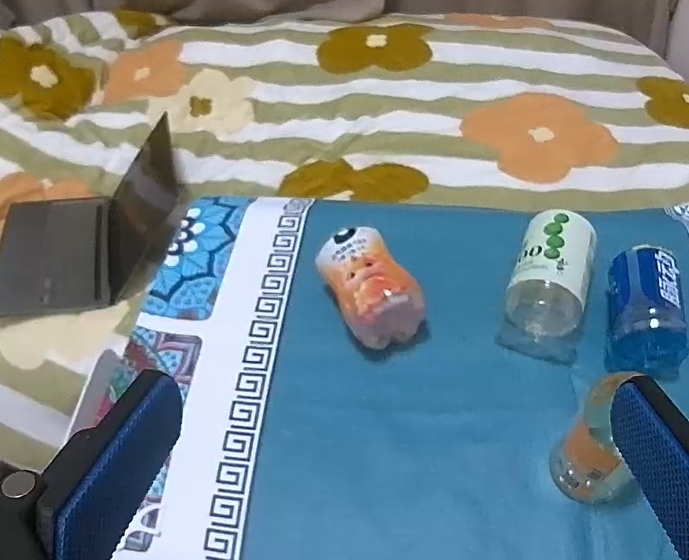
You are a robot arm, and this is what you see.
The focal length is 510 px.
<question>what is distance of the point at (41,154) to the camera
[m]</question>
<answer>It's roughly 0.909 m from the lens.</answer>
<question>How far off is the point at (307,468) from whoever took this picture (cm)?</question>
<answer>Somewhere near 33.4 cm.</answer>
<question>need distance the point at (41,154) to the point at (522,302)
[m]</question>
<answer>That's roughly 0.977 m.</answer>
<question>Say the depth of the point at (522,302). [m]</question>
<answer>I'd say 0.362 m.</answer>
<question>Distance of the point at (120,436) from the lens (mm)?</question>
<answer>I'd estimate 87 mm.</answer>
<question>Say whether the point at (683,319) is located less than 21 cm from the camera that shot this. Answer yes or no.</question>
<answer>No.</answer>
